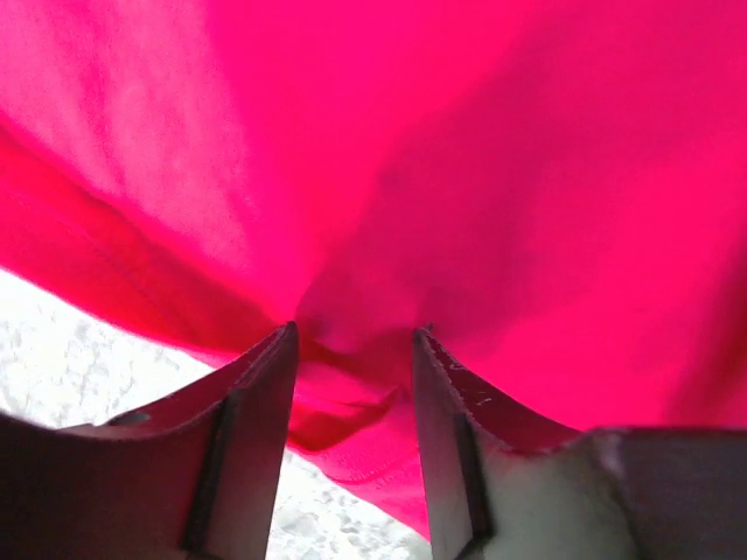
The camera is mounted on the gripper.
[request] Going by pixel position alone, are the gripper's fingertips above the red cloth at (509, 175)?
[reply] no
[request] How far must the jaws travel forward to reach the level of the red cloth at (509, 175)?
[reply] 2.1 centimetres
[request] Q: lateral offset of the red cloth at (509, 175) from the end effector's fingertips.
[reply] 4.3 centimetres right
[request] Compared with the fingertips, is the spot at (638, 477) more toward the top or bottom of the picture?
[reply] bottom
